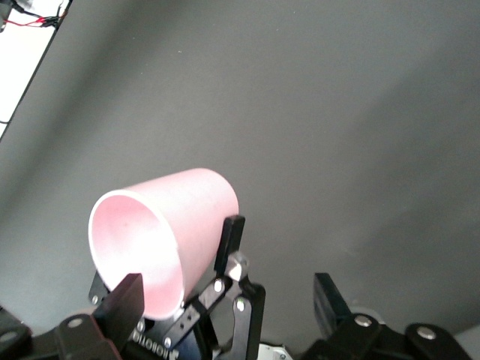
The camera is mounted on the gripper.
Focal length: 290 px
1. I need the width of the pink cup at [155, 228]. Give it in cm.
7.6 cm
2. What's the distance to the pink cup at [155, 228] from the camera position? Give it in cm.
21.2 cm
